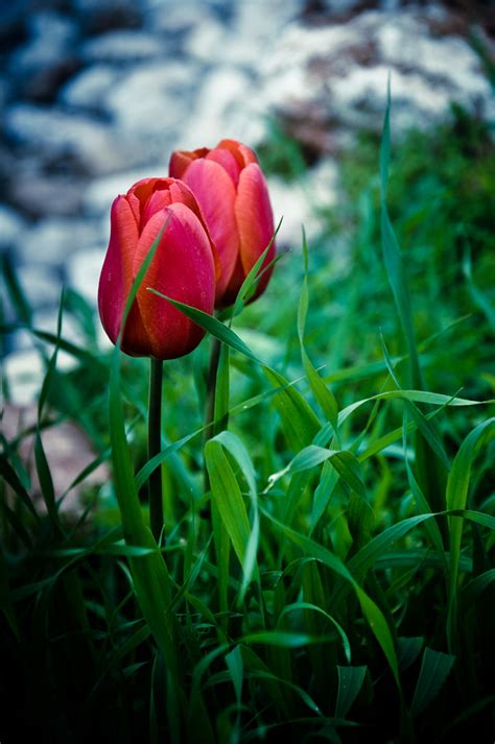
How wide is the green stem at (155, 446), for grasping purposes (inches)? Answer in JSON. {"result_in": 0.2}
What's the as-the-crow-flies distance from the green stem at (155, 446) to the curved blade of grass at (395, 255) (inches)? Answer in JSON. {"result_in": 4.9}
